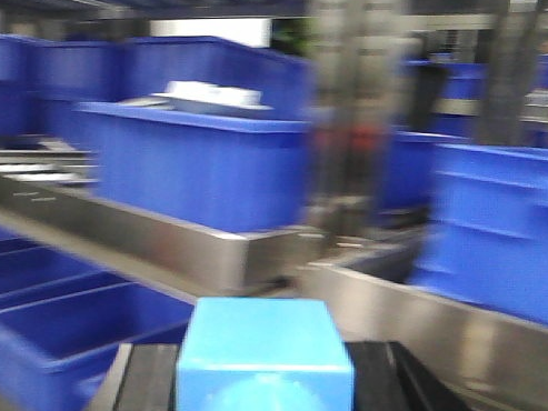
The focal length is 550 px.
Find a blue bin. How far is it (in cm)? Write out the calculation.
Location: (225, 173)
Endpoints: (187, 221), (197, 114)
Apparent size = √((197 − 187)² + (221 − 114)²) = 107 px
Real size ≈ 15.3 cm
Distance = focal length × real size / apparent size = 550 × 15.3 / 107 = 78.6 cm
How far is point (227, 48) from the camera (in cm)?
136.9
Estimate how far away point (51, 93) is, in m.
1.797
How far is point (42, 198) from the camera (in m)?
0.985
